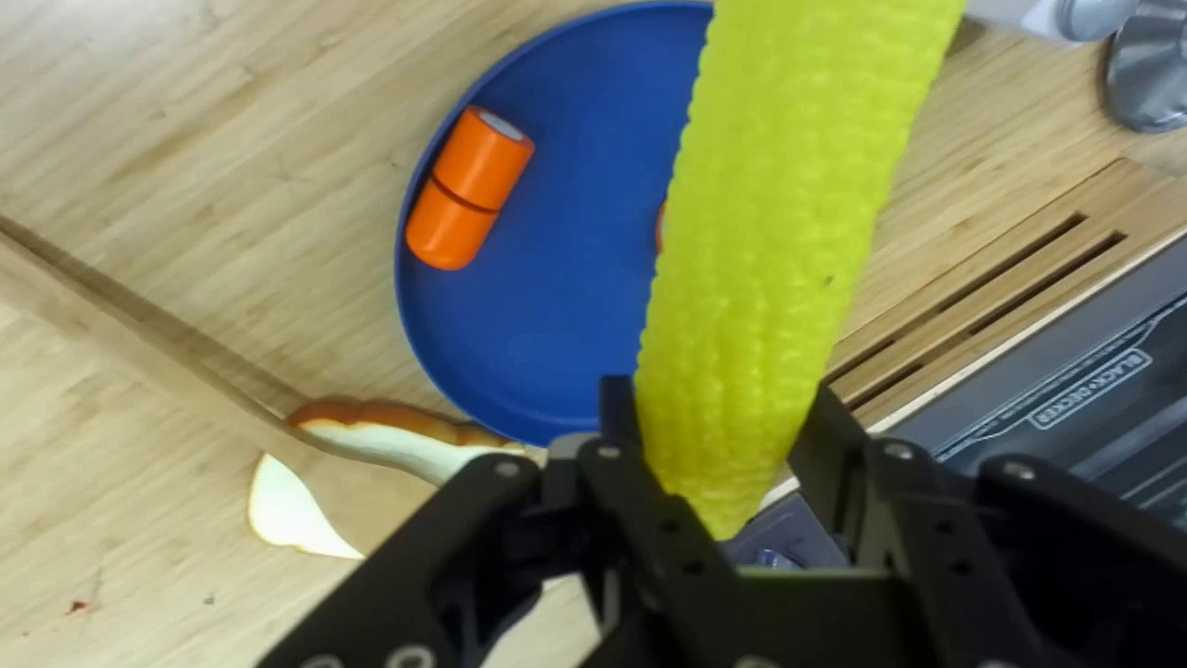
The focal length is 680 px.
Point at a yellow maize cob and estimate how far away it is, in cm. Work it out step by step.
Location: (779, 212)
Opposite edges: (664, 203), (860, 278)
Size in pixels = sqrt((860 - 664)^2 + (278 - 203)^2) = 210 px
Real size: about 4.1 cm
Depth = focal length * real size / size in pixels = 680 * 4.1 / 210 = 13.3 cm
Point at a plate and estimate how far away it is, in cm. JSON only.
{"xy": [574, 315], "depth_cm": 38.1}
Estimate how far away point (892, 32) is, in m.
0.11
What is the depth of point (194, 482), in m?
0.36
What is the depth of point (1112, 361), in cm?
36.0
